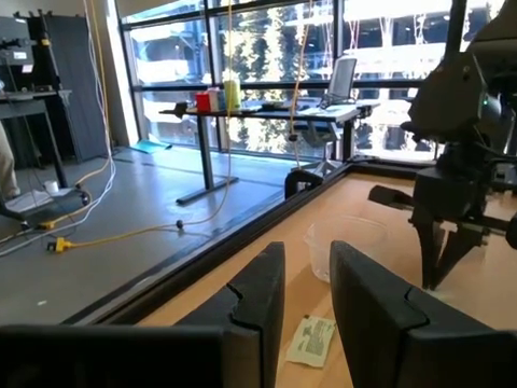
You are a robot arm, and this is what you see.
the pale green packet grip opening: 1.3 inches
